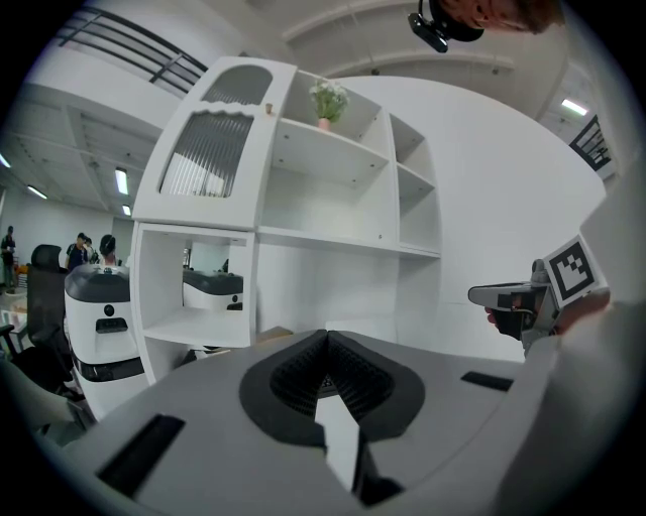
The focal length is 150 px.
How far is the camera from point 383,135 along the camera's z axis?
1.612 feet

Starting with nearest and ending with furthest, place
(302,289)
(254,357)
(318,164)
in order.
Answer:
(254,357) → (318,164) → (302,289)

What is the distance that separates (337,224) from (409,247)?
0.303m

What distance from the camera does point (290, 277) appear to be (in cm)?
117.7

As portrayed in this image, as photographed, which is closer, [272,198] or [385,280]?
[272,198]

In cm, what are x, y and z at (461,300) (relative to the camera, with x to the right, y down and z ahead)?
(73.1, 23.9, 63.7)

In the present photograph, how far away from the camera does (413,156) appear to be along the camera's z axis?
669mm

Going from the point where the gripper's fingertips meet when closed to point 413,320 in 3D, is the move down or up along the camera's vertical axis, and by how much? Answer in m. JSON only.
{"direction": "down", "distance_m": 0.263}

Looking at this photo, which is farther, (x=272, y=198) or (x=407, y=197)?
(x=407, y=197)

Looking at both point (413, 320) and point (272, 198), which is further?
point (413, 320)

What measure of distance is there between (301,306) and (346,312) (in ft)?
1.172

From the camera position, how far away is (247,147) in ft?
0.929

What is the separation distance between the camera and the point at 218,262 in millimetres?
1816

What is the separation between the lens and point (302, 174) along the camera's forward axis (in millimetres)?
589

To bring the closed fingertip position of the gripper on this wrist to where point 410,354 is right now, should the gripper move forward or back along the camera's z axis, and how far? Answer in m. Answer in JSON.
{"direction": "back", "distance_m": 0.040}

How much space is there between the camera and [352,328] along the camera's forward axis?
65.6cm

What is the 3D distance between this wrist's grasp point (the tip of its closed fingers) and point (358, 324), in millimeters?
642

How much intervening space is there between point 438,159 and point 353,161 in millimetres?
695

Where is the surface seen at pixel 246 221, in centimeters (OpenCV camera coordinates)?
(-15.8, -7.1, 28.6)

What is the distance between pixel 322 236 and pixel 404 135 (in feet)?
2.422

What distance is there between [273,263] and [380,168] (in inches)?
42.50

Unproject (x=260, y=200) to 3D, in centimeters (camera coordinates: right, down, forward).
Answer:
(-15.2, -13.5, 33.6)

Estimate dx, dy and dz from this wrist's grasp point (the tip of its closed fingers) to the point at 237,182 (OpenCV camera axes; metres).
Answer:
(-0.192, -0.209, 0.168)

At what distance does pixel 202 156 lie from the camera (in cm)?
25.3

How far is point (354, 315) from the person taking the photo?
3.025 feet

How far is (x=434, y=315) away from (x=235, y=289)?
122.3cm

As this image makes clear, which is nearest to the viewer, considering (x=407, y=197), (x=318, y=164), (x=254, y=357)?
(x=254, y=357)
